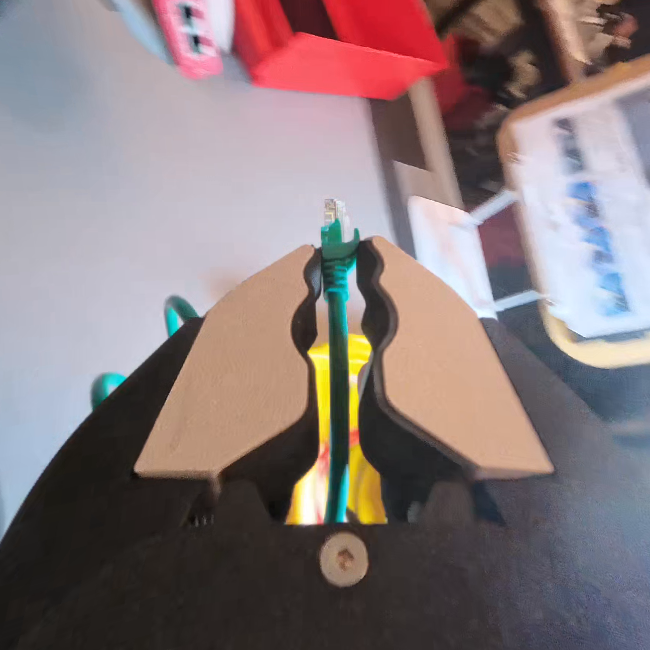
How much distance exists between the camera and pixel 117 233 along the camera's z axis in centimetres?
33.9

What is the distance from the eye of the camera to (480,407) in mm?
75

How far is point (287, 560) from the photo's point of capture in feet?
0.18

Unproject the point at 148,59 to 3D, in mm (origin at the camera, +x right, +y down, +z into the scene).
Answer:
(-176, -267, 381)

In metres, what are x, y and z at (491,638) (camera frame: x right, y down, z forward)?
(0.018, 0.033, 0.047)

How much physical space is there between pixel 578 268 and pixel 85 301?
502 millimetres

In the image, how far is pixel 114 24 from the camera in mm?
366

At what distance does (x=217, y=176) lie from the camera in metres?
0.41

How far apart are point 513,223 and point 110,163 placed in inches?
73.70

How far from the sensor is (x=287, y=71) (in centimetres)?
43.5

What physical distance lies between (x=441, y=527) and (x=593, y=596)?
0.02m

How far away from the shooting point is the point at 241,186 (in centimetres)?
42.1

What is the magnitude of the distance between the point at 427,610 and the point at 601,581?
0.02 metres

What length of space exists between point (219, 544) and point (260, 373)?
33 millimetres

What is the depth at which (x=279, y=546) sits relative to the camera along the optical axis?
55 mm

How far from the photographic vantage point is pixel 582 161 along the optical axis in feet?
1.49

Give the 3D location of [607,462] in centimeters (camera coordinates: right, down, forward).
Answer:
(4.5, 2.1, 6.6)
